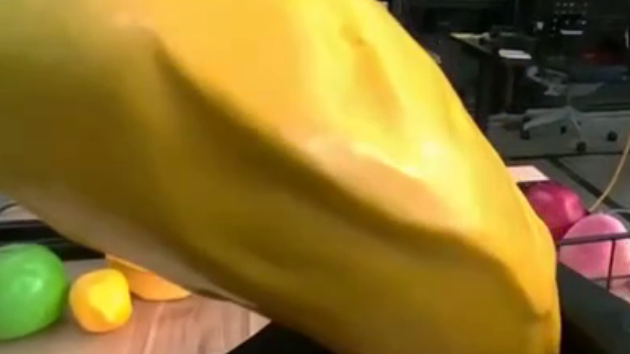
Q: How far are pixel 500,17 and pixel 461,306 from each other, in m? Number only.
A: 3.86
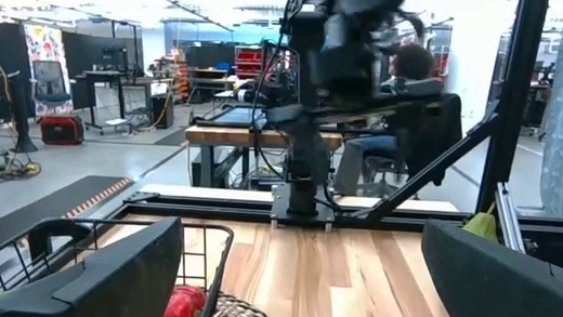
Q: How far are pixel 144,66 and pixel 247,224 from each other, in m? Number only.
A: 5.15
